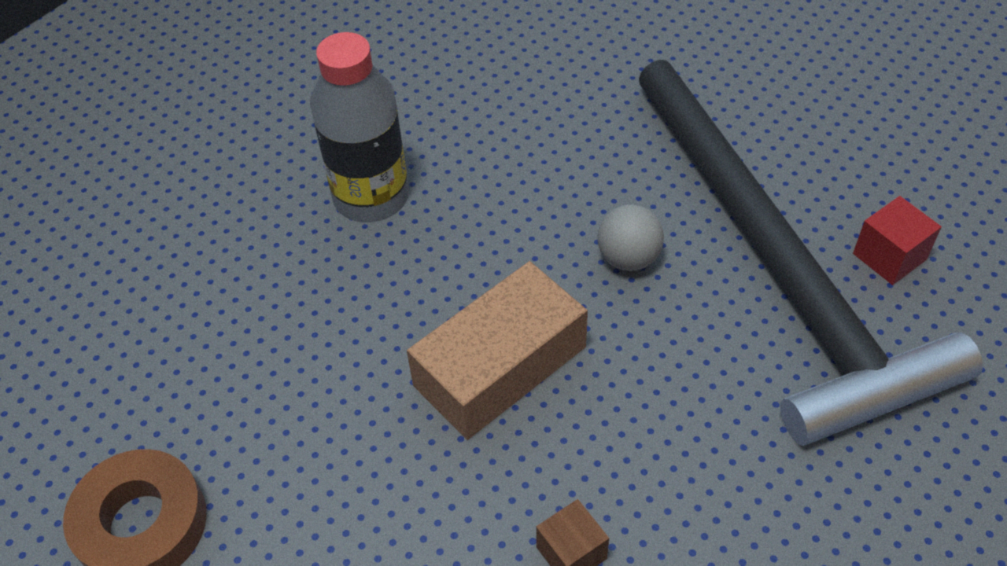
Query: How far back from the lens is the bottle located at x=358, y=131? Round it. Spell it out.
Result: twenty-five inches
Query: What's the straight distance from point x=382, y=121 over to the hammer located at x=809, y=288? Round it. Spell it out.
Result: ten inches
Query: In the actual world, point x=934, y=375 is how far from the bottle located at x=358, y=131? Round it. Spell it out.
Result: fourteen inches
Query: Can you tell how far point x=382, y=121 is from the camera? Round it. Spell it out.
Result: twenty-five inches
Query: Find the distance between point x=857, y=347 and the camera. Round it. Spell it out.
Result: twenty-four inches
